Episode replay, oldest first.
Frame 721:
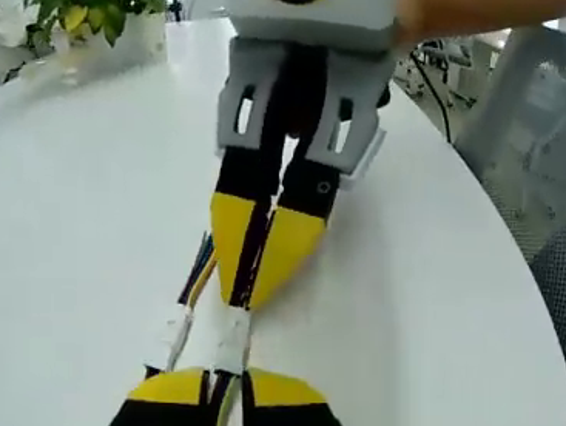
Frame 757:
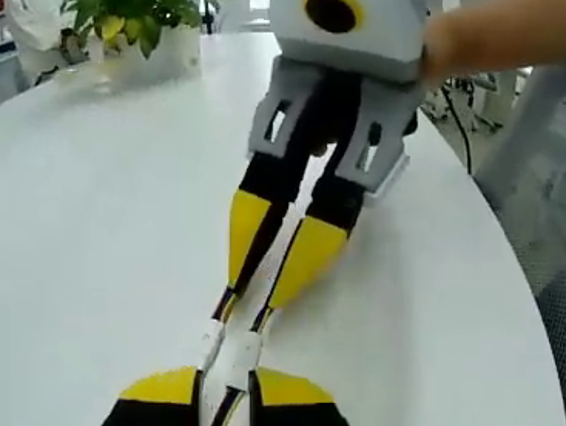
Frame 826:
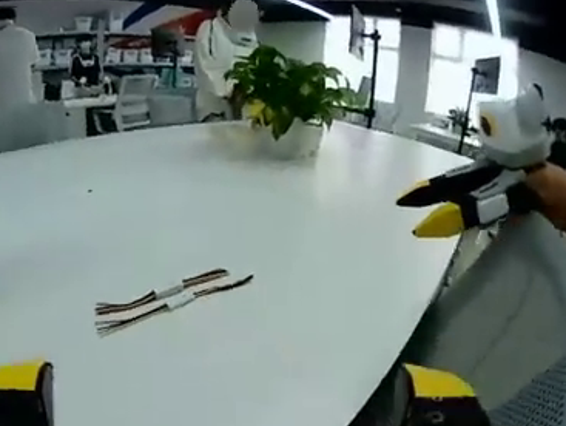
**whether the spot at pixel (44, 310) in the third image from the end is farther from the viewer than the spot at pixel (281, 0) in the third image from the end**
yes

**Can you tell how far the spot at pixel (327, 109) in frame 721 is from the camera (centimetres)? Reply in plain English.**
Close to 14.2 cm.

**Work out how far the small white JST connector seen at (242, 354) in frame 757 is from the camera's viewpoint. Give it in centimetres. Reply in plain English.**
The depth is 15.5 cm.

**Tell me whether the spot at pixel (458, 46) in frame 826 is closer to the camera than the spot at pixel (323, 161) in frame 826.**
no

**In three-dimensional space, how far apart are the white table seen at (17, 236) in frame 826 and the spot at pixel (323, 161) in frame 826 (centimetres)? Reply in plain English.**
80.8 cm or so.

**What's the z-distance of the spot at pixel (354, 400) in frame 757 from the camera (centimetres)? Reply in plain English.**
Maybe 13.6 cm.

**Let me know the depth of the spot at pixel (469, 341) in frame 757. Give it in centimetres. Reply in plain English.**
That's 15.9 cm.

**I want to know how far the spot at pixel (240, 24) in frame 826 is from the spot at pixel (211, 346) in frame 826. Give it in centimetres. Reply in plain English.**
roughly 180.3 cm

